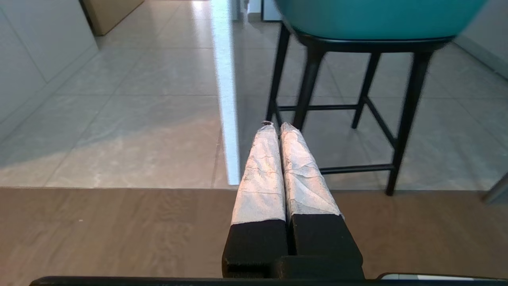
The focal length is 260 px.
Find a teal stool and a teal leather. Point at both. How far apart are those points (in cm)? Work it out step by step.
Teal stool: pixel (374, 27), depth ≈ 48.9 cm
Teal leather: pixel (332, 19), depth ≈ 48.0 cm
Difference in the image plane ≈ 8.5 cm
Depth difference = 48.9 - 48.0 = 0.9 cm
Straight-line distance = √(difference in the image plane² + depth difference²) = √(8.5² + 0.9²) = 8.5 cm
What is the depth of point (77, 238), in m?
0.785
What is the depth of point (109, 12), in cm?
200.5
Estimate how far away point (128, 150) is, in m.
1.055
